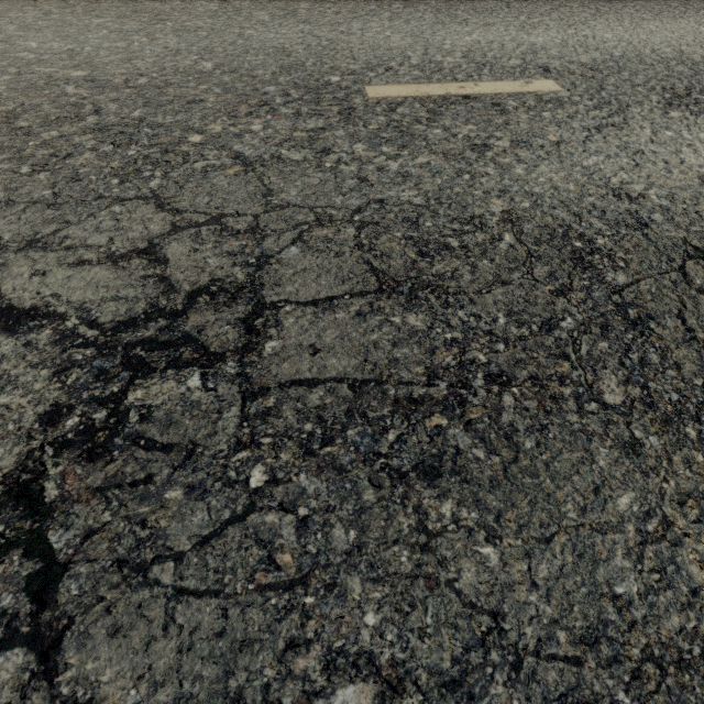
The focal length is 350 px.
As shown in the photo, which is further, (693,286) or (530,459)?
(693,286)

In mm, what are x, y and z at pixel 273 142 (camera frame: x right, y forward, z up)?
(-478, 2139, 1273)

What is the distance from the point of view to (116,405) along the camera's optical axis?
50.2 inches

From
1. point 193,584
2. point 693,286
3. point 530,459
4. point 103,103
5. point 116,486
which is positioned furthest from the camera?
point 103,103

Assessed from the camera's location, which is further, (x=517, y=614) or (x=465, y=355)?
(x=465, y=355)

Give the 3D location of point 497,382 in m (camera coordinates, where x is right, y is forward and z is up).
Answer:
(0.58, 1.40, -0.12)

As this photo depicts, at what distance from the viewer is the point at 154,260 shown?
1.61 meters

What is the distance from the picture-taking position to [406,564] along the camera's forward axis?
1.08 m

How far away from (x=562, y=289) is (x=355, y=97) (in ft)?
6.42

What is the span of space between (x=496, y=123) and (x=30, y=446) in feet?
9.89

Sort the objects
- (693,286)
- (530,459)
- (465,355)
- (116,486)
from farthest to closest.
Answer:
1. (693,286)
2. (465,355)
3. (530,459)
4. (116,486)

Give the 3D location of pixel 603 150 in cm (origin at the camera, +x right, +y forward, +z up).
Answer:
(162, 226, 130)

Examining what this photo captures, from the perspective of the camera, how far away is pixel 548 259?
68.6 inches

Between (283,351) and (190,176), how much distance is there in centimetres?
125

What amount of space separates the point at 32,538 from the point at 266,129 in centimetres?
231

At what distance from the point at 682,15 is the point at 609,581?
229 inches

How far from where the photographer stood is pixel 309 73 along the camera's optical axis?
2.65m

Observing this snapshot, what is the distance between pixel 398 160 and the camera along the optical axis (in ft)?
6.90

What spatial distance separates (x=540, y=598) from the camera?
3.47 feet

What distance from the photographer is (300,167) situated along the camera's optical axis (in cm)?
202

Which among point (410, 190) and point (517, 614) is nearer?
point (517, 614)

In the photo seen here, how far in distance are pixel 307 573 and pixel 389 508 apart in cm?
31

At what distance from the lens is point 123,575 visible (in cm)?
103
